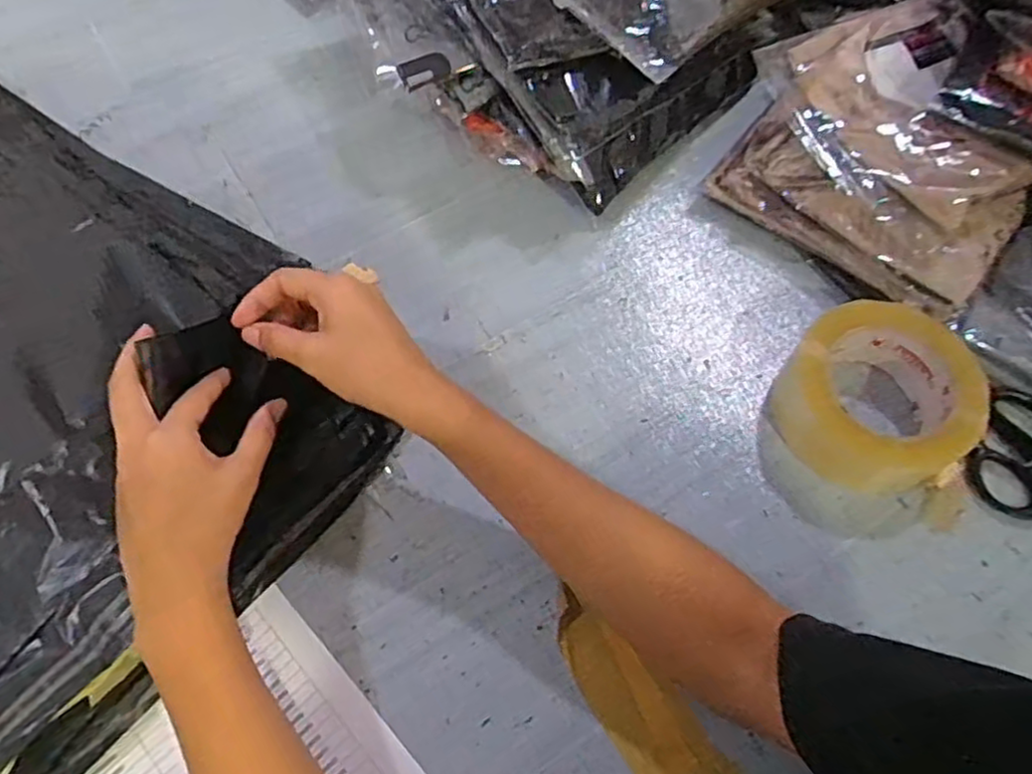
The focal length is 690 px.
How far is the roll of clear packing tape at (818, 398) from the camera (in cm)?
45.7
